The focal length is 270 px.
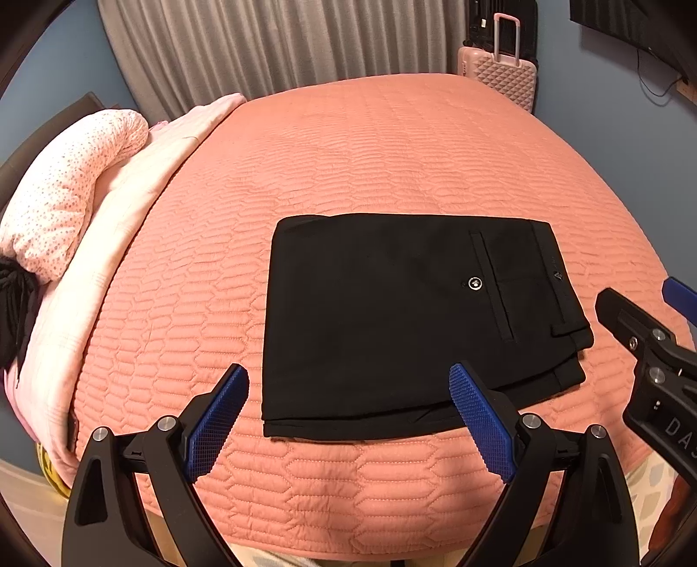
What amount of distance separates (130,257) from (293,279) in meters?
0.44

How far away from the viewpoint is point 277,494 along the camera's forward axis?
7.81 inches

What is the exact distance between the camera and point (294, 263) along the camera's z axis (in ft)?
1.15

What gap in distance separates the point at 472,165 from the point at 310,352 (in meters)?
0.45

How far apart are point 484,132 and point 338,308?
0.60 metres

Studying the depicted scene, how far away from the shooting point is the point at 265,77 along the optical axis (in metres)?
1.25

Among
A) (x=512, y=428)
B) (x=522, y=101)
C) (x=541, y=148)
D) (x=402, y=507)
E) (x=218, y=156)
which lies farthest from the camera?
(x=522, y=101)

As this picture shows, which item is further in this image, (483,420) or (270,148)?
(270,148)

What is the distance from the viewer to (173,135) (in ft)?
2.60

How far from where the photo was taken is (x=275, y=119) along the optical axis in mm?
743

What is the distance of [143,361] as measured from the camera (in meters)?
0.31

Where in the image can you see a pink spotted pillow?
[64, 197]

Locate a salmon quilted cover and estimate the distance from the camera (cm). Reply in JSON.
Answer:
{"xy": [392, 152], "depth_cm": 50.4}

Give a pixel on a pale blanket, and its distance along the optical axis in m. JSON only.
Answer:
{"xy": [130, 187], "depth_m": 0.588}

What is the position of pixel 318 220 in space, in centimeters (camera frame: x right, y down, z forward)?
(-4.6, -10.3, 39.1)

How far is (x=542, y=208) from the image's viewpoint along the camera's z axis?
36.7cm

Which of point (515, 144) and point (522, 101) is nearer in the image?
point (515, 144)

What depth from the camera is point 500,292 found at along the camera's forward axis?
0.881 ft

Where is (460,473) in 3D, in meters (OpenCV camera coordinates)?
(0.102, 0.168, 0.188)

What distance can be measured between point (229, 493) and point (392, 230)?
38.6 centimetres
